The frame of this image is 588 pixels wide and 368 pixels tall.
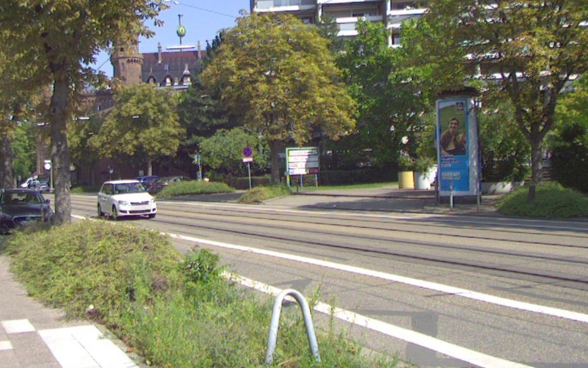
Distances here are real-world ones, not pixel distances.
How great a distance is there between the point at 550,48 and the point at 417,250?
1214cm

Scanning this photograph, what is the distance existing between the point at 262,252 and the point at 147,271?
5005 millimetres

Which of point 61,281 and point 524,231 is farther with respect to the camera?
point 524,231

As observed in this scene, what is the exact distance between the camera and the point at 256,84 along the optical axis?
3534 cm

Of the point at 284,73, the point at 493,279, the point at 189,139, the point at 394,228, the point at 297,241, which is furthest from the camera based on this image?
the point at 189,139

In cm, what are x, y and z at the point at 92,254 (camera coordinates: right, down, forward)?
(-269, 92, 843)

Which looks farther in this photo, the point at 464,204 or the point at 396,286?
the point at 464,204

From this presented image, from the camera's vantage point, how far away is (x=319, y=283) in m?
8.95

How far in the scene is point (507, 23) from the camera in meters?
22.6

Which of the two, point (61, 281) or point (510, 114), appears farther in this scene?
point (510, 114)

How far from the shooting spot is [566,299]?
25.2 ft

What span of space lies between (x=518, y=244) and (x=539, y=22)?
11955mm

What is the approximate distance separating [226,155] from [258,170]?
3863mm

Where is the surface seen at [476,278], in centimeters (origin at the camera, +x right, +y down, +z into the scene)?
(230, 117, 894)

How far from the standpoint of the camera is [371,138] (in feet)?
173

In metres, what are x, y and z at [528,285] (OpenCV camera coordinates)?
(2.78, 1.18, 8.51)

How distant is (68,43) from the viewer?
486 inches

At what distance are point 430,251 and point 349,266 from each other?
204 cm

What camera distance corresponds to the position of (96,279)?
294 inches

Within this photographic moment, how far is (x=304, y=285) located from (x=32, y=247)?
4.34 meters

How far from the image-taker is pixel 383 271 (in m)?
9.68

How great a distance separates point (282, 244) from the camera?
43.0 ft

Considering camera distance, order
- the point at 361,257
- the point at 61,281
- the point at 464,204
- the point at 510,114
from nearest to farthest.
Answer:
the point at 61,281, the point at 361,257, the point at 464,204, the point at 510,114
